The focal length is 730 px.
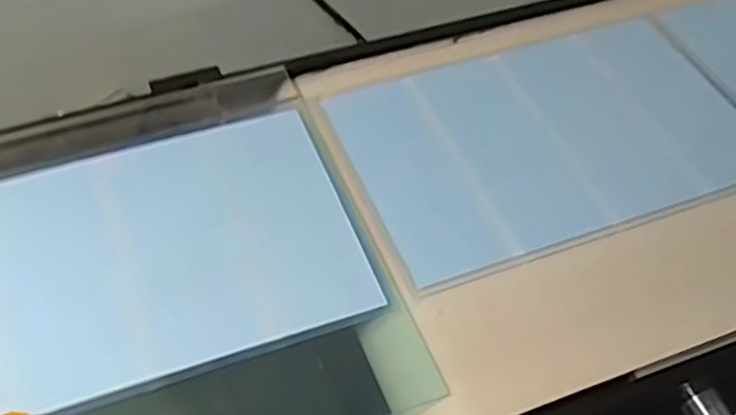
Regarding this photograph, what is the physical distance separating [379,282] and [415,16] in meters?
0.611

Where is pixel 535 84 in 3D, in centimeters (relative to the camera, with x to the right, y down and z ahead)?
(11.7, -8.4, 52.0)

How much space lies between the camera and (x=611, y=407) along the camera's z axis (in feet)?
1.376

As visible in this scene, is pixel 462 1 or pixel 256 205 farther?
pixel 462 1

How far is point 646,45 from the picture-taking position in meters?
0.555

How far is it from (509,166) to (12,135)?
12.85 inches

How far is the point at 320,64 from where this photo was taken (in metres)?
0.546

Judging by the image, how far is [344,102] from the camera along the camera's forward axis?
525 millimetres

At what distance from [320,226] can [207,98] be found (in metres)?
0.136

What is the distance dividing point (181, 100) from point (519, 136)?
23.1 cm

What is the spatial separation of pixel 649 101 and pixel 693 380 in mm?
206

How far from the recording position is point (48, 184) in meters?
0.475

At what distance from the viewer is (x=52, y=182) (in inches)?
18.75

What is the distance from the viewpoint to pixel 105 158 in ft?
1.598

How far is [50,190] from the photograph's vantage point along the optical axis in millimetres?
471

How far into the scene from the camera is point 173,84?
1.733 ft

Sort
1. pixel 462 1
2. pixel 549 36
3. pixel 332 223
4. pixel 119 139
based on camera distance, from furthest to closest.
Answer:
pixel 462 1, pixel 549 36, pixel 119 139, pixel 332 223

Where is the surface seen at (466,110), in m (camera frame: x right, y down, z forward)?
(0.069, -0.065, 0.515)

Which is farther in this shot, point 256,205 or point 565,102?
point 565,102

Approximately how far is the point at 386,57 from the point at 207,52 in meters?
0.499

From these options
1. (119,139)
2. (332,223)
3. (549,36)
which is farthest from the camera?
(549,36)

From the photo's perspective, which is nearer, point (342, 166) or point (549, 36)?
point (342, 166)

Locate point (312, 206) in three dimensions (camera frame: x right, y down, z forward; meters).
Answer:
(-0.034, 0.001, 0.457)
